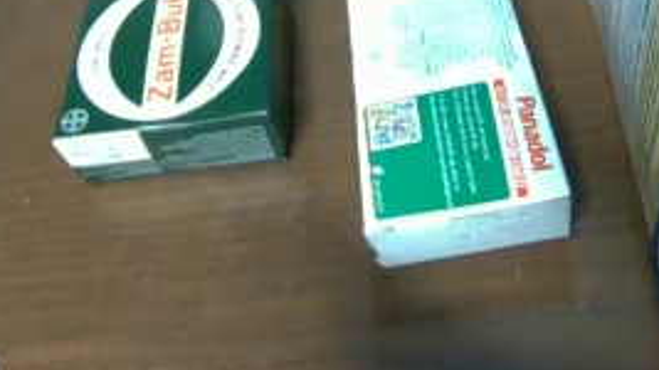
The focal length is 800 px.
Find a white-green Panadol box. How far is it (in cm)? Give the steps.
Position in the image: (462, 166)
Edge pixels: (357, 86), (529, 57)
Size in pixels = sqrt((529 - 357)^2 + (86 - 57)^2) = 174 px
True size: about 4.7 cm
Distance = focal length * true size / size in pixels = 800 * 4.7 / 174 = 21.6 cm
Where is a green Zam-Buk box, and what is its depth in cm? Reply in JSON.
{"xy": [176, 92], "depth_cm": 22.7}
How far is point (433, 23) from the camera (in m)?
0.225
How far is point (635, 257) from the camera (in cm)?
20.8
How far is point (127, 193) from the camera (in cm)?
23.9
